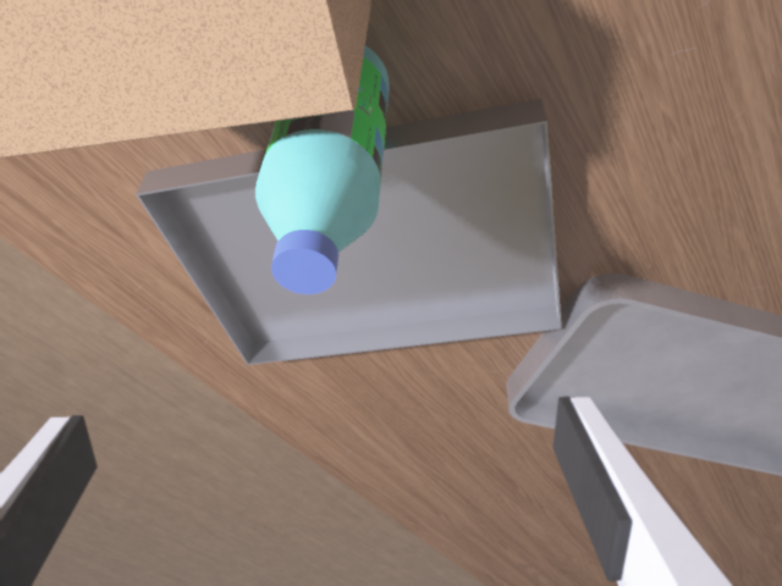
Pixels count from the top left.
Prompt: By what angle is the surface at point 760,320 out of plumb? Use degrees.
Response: 0

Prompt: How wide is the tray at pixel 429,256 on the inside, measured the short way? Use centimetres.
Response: 20

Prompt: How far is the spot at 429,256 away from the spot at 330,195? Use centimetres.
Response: 22

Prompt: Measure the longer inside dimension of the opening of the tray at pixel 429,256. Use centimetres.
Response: 28

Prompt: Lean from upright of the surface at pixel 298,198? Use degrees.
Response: 29

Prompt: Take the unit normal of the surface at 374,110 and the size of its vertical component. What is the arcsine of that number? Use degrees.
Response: 0

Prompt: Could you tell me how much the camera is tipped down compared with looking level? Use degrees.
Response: 43

